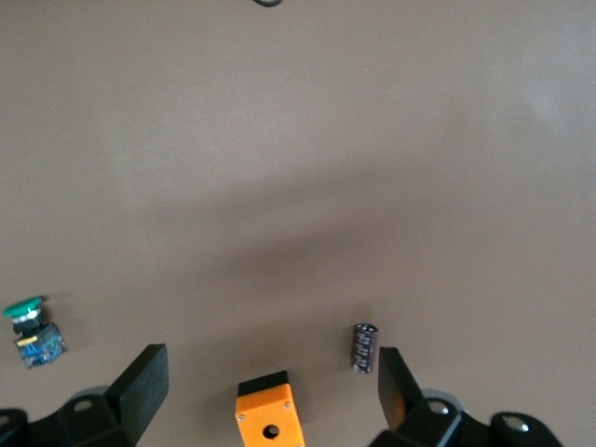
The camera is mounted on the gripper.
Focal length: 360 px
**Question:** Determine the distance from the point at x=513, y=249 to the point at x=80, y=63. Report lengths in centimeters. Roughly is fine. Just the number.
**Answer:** 61

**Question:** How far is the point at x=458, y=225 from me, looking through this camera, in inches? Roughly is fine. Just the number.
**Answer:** 20

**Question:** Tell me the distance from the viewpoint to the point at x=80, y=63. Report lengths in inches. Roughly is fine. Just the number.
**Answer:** 16

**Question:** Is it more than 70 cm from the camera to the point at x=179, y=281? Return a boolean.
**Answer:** false

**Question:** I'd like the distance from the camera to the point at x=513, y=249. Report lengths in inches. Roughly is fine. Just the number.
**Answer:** 20

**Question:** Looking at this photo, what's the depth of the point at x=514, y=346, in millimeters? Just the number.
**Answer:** 548

